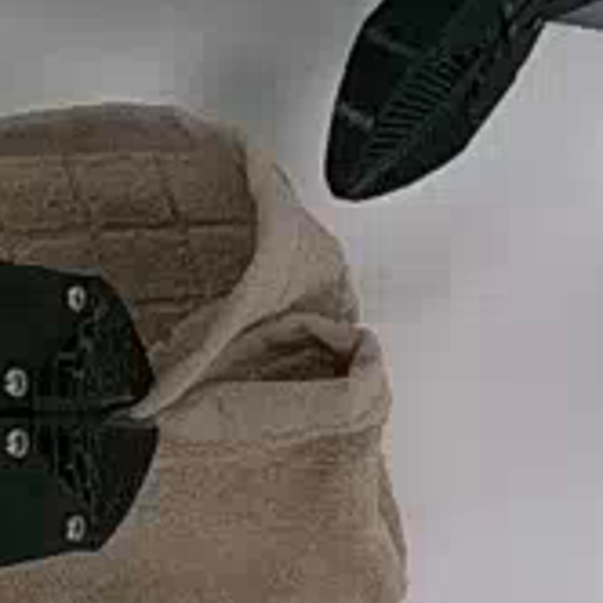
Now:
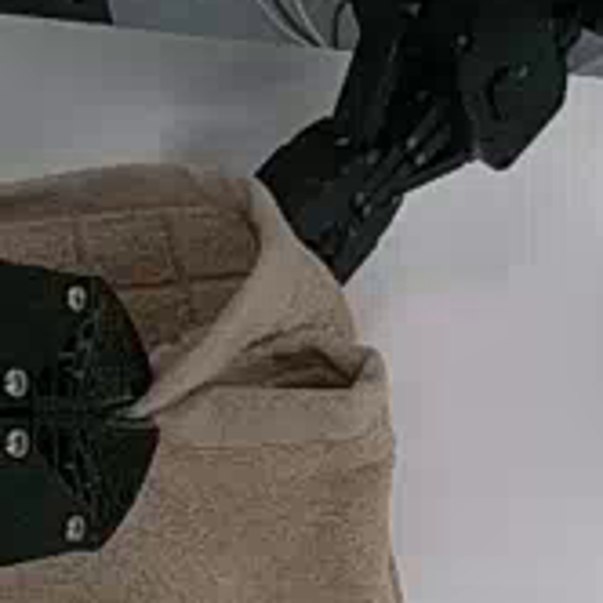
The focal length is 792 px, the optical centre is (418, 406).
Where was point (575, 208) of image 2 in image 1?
[580, 162]
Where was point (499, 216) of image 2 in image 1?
[503, 165]
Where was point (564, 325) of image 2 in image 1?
[567, 278]
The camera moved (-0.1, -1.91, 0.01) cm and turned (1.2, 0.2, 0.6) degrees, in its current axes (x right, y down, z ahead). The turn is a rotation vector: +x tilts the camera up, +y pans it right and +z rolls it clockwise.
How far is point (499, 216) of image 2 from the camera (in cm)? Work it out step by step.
In image 1: (503, 165)
Lens distortion: small
With the camera's turn undone = (503, 165) rotated by (-1.2, -0.2, -0.6) degrees = (497, 182)
Shift in y = 182 - 216 = -34 px
Pixels from centre = 182 - 406 = -224 px
Depth = (focal length * move down - pixels from centre * move ahead) / shift = (792 * (-1.91) - (-224) * 0.01) / (-34) = (-1512.72 - (-2.24)) / (-34) = -1510.48 / (-34) = 44.4 cm
